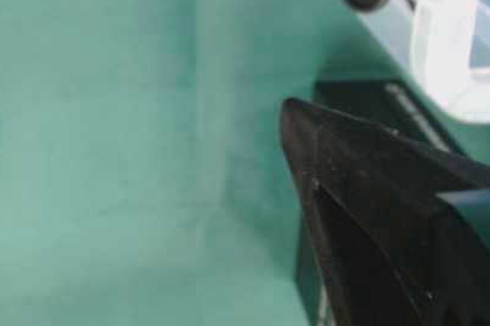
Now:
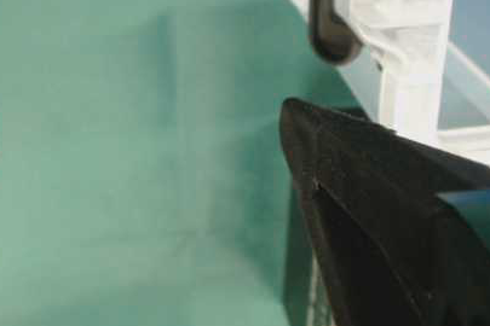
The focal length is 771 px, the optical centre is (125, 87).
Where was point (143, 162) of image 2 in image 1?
[162, 129]
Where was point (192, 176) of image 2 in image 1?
[210, 145]
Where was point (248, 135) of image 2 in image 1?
[267, 105]
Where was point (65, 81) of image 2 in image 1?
[89, 43]
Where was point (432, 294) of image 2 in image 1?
on the gripper
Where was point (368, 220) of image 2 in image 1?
on the gripper
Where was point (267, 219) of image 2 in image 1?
[283, 192]
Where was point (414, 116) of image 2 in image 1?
[447, 49]
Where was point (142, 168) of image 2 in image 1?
[160, 135]
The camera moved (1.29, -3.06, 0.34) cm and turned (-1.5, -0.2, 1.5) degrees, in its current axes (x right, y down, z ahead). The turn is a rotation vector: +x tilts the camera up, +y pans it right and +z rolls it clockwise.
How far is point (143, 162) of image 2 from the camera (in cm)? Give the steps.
Match in image 1: (162, 129)
Lens distortion: small
Without the rotation = (162, 129) rotated by (1.5, 0.2, -1.5) degrees = (165, 108)
Shift in y = 108 − 162 = -54 px
Pixels from centre = 108 − 87 = 21 px
Depth = (focal length × move down − pixels from centre × move ahead) ÷ shift = (771 × (-3.06) − 21 × 0.34) ÷ (-54) = (-2359.26 − 7.14) ÷ (-54) = -2366.4 ÷ (-54) = 43.8 cm
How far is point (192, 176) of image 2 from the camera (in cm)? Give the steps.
Match in image 1: (210, 145)
Lens distortion: small
Without the rotation = (210, 145) rotated by (1.5, 0.2, -1.5) degrees = (214, 122)
Shift in y = 122 − 176 = -54 px
Pixels from centre = 122 − 87 = 35 px
Depth = (focal length × move down − pixels from centre × move ahead) ÷ shift = (771 × (-3.06) − 35 × 0.34) ÷ (-54) = (-2359.26 − 11.9) ÷ (-54) = -2371.16 ÷ (-54) = 43.9 cm
